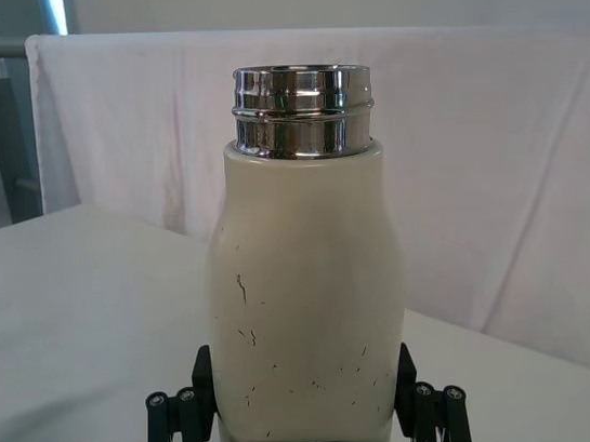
In this picture, how far from the camera is the spot at x=205, y=98, in inches? -> 26.0
the depth at the speckled bottle at x=304, y=299, in inches? -> 4.8
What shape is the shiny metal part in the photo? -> It is a short cylinder with a raised ring around it.
Which one is deeper in the image, the spot at x=287, y=334 or the spot at x=121, y=429? -> spot at x=121, y=429
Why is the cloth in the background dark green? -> The cloth in the background isn't dark green; it's a pale, whitish colour.
Compute the depth of the spot at x=361, y=357 in camera coordinates. Use inches. -> 5.3
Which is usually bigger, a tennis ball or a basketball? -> A basketball is bigger than a tennis ball.
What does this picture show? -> A cream bottle with dark marks and a shiny metal neck stands between two black gripper fingers, with a white surface and a pale cloth behind it.
